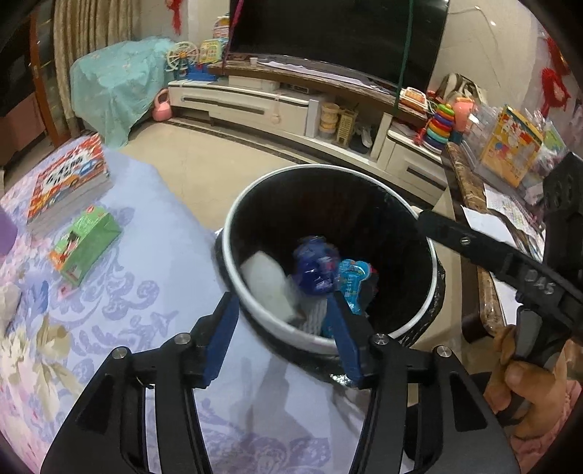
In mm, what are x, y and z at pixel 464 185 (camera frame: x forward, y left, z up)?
(392, -439, 130)

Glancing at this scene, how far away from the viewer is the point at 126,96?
1044 mm

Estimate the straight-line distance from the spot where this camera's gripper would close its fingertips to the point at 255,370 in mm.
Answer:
58

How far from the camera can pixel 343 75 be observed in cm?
89.8

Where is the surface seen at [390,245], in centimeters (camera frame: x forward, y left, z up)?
(24.2, -12.9, -0.6)

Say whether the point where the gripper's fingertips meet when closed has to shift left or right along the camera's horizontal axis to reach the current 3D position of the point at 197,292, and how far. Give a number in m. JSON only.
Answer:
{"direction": "left", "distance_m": 0.064}

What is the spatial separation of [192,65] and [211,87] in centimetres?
38.3

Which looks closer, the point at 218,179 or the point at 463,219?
the point at 463,219

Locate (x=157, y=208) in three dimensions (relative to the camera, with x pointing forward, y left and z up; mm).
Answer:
(222, 136, 36)

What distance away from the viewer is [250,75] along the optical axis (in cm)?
98.0

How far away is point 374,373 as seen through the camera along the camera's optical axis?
0.206 ft

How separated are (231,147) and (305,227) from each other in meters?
1.09

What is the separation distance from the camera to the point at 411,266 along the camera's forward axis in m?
0.20

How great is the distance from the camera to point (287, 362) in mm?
143

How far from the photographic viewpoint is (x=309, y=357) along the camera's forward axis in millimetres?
147

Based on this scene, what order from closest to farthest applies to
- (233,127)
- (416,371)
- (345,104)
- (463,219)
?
(416,371), (463,219), (345,104), (233,127)

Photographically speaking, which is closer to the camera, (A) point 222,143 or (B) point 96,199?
(B) point 96,199

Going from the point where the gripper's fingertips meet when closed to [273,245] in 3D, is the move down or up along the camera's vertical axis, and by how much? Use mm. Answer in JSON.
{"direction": "up", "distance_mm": 29}

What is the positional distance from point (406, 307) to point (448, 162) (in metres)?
0.60

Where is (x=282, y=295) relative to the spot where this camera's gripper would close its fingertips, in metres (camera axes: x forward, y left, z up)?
(0.073, -0.002, -0.016)

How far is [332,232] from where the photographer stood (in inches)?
11.70

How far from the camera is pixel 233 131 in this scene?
128.9 cm

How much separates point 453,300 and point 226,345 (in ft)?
1.63

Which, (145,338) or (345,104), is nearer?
(145,338)

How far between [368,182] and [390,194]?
31mm

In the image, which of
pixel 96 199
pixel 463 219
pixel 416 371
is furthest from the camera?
pixel 463 219

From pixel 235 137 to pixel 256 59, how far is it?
0.52 m
